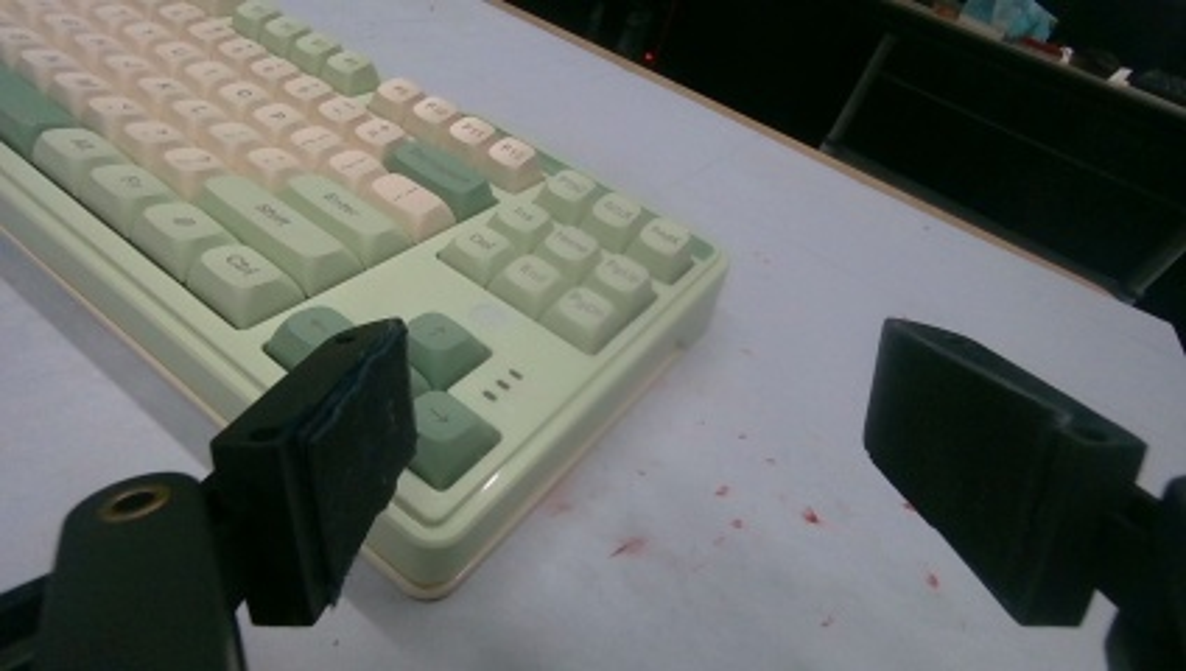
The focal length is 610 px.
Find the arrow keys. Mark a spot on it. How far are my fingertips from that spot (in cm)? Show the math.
Where the fingertips would meet: pixel (640, 370), depth ≈ 11.2 cm
Arrow keys: pixel (448, 378), depth ≈ 14.7 cm
Forward = object depth - fingertip depth = 14.7 - 11.2 = 3.5 cm
Right of the fingertips ≈ -4.3 cm
Down from the fingertips ≈ 0.4 cm
Distance = √(forward² + right² + down²) = √(3.5² + (-4.3)² + 0.4²) = 5.6 cm
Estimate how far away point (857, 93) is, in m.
1.48
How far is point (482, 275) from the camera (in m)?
0.18
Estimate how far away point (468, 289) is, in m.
0.17
